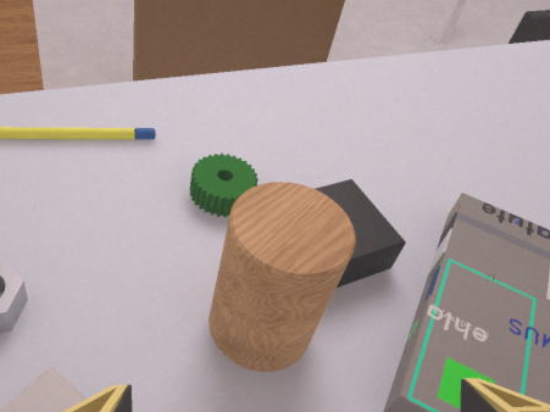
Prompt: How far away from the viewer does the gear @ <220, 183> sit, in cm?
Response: Roughly 33.4 centimetres.

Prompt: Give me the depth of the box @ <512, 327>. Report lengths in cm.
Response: Roughly 29.3 centimetres.

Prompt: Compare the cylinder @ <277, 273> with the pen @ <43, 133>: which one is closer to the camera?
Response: The cylinder.

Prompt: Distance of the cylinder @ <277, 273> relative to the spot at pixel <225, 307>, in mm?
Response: Roughly 48 millimetres.

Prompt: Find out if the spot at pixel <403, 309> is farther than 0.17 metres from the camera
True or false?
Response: True.

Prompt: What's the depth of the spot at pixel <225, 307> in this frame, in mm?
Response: Roughly 250 millimetres.

